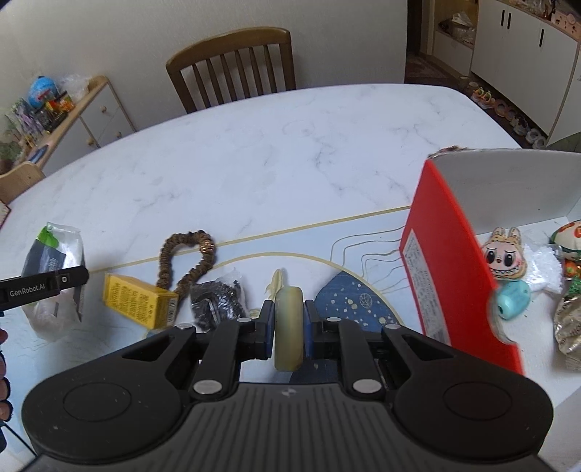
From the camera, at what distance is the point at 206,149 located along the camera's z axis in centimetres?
36.3

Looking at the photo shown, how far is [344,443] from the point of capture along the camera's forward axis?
0.039m

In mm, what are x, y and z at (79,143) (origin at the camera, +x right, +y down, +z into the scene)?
(-668, -315, 634)

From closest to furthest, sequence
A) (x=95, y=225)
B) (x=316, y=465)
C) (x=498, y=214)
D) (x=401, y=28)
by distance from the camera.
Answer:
(x=316, y=465) < (x=498, y=214) < (x=95, y=225) < (x=401, y=28)

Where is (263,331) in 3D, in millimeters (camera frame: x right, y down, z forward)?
(-9, 33, 97)

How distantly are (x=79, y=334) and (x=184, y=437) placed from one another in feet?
0.981

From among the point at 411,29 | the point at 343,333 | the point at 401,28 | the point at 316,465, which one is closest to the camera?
the point at 316,465

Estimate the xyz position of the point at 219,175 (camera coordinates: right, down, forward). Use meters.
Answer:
(-0.085, -0.083, 0.325)

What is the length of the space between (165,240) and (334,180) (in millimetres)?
201

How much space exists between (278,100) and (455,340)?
42.2 cm

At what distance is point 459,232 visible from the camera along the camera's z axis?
127mm

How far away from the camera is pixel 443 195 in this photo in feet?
0.448

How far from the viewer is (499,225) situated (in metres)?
0.219

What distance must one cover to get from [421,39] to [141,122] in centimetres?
283.5

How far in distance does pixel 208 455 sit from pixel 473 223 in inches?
10.34

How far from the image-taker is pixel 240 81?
89.1 cm

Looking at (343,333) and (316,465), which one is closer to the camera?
(316,465)

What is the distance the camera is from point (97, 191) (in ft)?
1.192

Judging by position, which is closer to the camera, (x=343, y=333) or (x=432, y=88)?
(x=343, y=333)

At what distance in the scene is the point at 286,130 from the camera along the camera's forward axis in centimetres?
35.8

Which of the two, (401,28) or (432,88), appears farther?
(401,28)

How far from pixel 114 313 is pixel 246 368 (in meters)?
0.158

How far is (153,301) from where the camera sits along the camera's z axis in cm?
20.1
